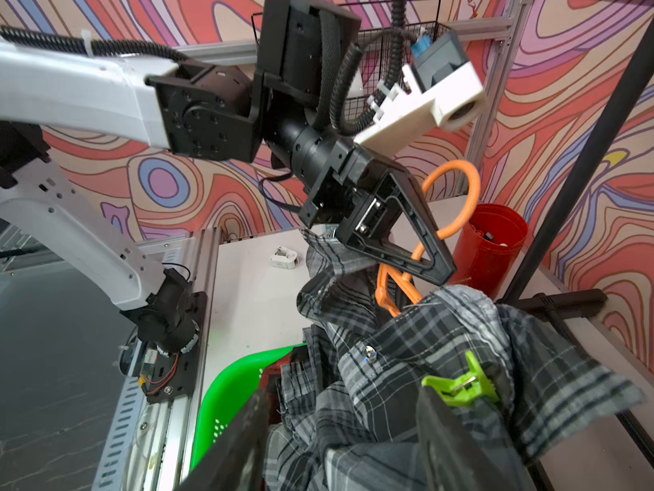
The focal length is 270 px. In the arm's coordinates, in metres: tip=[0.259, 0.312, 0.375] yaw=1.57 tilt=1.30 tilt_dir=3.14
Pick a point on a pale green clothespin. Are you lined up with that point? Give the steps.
Pale green clothespin: at (459, 383)
Spot straight below the gripper: below the picture
Offset right in the picture: about 0.062 m
Offset up in the picture: about 0.028 m
Picture right, in the arm's axes = (cos(yaw), sin(yaw)) = (cos(1.57), sin(1.57)) = (0.001, 1.000)
Picture up, in the arm's axes = (-sin(yaw), cos(yaw)) = (-1.000, 0.001)
Move = offset right * picture right + offset up * picture up = 0.062 * (0.001, 1.000) + 0.028 * (-1.000, 0.001) = (-0.028, 0.062) m
New position = tip + move = (0.259, 0.312) + (-0.028, 0.062) = (0.231, 0.374) m
Length of the move = sqrt((-0.028)^2 + 0.062^2) = 0.068 m
Lined up (within 0.02 m)? 0.068 >= 0.02, so no
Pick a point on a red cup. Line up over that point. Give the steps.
Red cup: at (489, 246)
Spot straight below the gripper: below the picture
Offset right in the picture: about 0.244 m
Offset up in the picture: about 0.310 m
Picture right, in the arm's axes = (cos(yaw), sin(yaw)) = (cos(1.57), sin(1.57)) = (0.001, 1.000)
Picture up, in the arm's axes = (-sin(yaw), cos(yaw)) = (-1.000, 0.001)
Move = offset right * picture right + offset up * picture up = 0.244 * (0.001, 1.000) + 0.310 * (-1.000, 0.001) = (-0.310, 0.244) m
New position = tip + move = (0.259, 0.312) + (-0.310, 0.244) = (-0.051, 0.556) m
Length of the move = sqrt((-0.310)^2 + 0.244^2) = 0.395 m
Lined up before moving (within 0.02 m)? 0.395 >= 0.02, so no
